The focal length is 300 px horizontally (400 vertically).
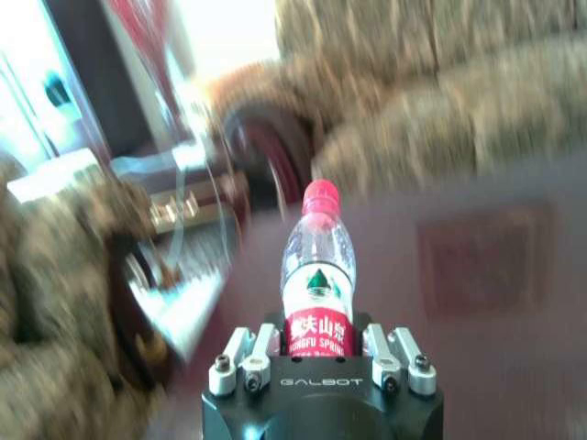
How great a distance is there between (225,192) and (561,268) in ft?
3.556

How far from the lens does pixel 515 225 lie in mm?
474

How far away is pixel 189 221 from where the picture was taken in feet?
4.341

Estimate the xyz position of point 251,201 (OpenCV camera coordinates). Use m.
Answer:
(-0.190, -0.070, 1.232)

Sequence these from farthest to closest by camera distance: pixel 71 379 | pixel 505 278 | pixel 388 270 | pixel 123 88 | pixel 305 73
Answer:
pixel 123 88, pixel 305 73, pixel 71 379, pixel 388 270, pixel 505 278

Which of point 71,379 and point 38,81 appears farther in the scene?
point 38,81

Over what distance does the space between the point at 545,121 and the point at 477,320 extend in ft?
2.483

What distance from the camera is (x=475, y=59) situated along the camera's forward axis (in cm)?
131.2

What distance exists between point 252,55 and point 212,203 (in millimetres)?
923

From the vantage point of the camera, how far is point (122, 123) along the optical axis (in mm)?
1960

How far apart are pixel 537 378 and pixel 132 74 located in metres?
2.426

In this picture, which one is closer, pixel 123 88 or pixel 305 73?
pixel 305 73

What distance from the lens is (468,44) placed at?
4.346 ft

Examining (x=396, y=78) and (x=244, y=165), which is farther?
(x=396, y=78)

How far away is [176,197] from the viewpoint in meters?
1.303

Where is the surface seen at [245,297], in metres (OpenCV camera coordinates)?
(-0.097, 0.102, 0.551)

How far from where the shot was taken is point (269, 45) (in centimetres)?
180.3

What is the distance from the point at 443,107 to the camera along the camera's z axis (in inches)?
31.52

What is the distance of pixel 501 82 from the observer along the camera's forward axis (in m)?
0.798

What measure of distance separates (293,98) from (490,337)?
0.911m

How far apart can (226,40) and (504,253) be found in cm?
184.4

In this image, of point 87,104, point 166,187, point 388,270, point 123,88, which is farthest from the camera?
point 123,88

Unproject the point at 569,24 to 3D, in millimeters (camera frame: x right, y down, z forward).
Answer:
(1115, -614, 1232)
